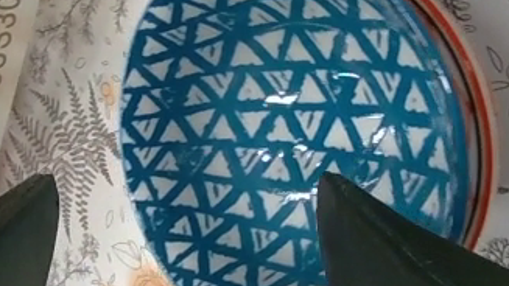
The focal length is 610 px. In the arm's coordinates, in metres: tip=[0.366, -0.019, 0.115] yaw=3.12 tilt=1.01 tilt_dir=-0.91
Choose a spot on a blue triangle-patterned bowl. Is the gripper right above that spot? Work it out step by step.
Blue triangle-patterned bowl: at (293, 148)
Going straight down, the gripper lands at: (350, 142)
Gap right in the picture ≈ -0.020 m
Gap up in the picture ≈ -0.004 m
Picture right, in the arm's axes = (cos(yaw), sin(yaw)) = (cos(3.12), sin(3.12)) = (-1.000, 0.022)
Picture up, in the arm's axes = (-sin(yaw), cos(yaw)) = (-0.022, -1.000)
Move = gap right × picture right + gap up × picture up = -0.020 × (-1.000, 0.022) + (-0.004) × (-0.022, -1.000) = (0.020, 0.004) m
Goal = tip + move = (0.366, -0.019) + (0.020, 0.004) = (0.386, -0.015) m
Length of the move = √(0.020² + 0.004²) = 0.02040 m
Lined up (within 0.02 m)? 0.02040 ≥ 0.02, so no
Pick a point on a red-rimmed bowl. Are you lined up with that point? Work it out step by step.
Red-rimmed bowl: at (483, 139)
Going straight down, the gripper lands at: (350, 142)
Gap right in the picture ≈ 0.054 m
Gap up in the picture ≈ 0.013 m
Picture right, in the arm's axes = (cos(yaw), sin(yaw)) = (cos(3.12), sin(3.12)) = (-1.000, 0.022)
Picture up, in the arm's axes = (-sin(yaw), cos(yaw)) = (-0.022, -1.000)
Move = gap right × picture right + gap up × picture up = 0.054 × (-1.000, 0.022) + 0.013 × (-0.022, -1.000) = (-0.054, -0.012) m
Goal = tip + move = (0.366, -0.019) + (-0.054, -0.012) = (0.312, -0.031) m
Length of the move = √((-0.054)² + (-0.012)²) = 0.055 m
Lined up (within 0.02 m)? 0.055 ≥ 0.02, so no
